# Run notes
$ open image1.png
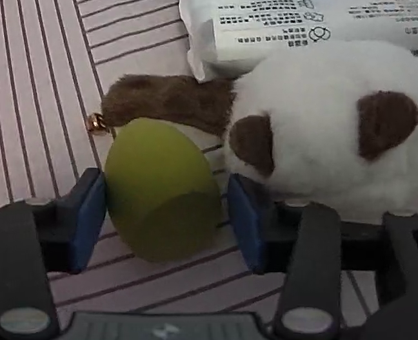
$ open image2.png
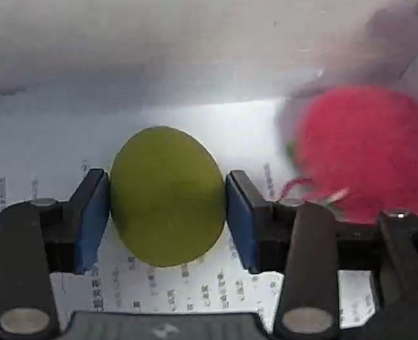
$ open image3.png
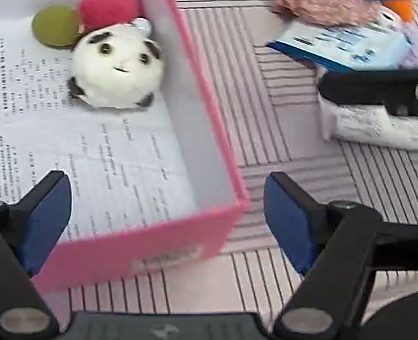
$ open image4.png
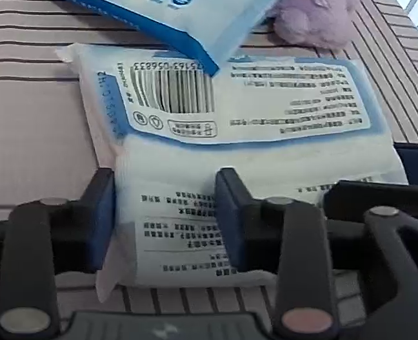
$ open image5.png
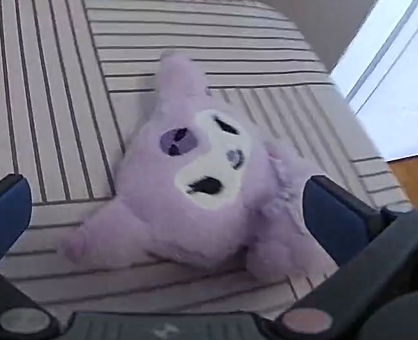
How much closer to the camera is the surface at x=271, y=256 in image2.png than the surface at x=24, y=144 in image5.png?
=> 3.4 inches
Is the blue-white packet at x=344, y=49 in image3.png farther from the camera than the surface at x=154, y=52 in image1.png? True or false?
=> true
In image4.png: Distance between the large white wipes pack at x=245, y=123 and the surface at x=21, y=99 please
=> about 3.6 inches
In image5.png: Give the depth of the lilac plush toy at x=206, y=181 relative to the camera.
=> about 7.1 inches
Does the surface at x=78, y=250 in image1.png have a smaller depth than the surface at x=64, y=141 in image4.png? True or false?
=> true
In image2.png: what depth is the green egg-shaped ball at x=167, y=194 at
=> about 6.0 inches
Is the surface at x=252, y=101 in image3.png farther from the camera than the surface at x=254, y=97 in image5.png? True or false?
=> true
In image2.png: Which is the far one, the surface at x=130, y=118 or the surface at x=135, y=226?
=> the surface at x=130, y=118
